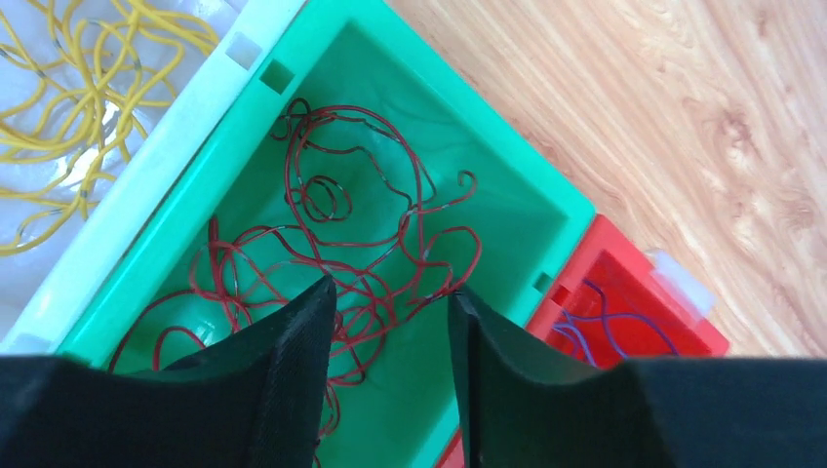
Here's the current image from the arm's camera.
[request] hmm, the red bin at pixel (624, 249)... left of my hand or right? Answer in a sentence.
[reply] The red bin at pixel (624, 249) lies to the gripper's right.
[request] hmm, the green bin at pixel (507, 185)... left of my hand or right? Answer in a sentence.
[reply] The green bin at pixel (507, 185) lies to the gripper's right.
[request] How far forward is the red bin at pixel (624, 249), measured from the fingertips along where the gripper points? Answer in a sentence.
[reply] The approach depth from the fingertips to the red bin at pixel (624, 249) is about 2.0 cm.
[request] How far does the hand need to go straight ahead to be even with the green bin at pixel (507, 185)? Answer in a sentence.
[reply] Measured along the approach axis, the fingertips are short of the green bin at pixel (507, 185) by 3.4 cm.
